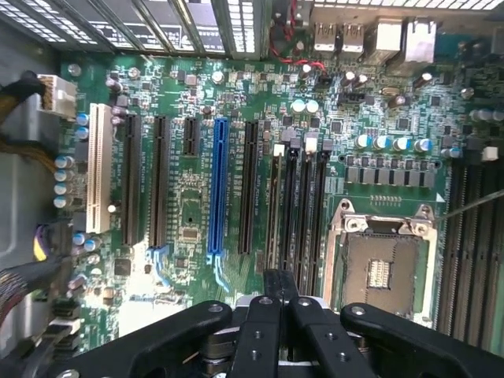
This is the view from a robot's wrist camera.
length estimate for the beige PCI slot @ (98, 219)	0.084 m
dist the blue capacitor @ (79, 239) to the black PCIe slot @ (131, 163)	0.064 m
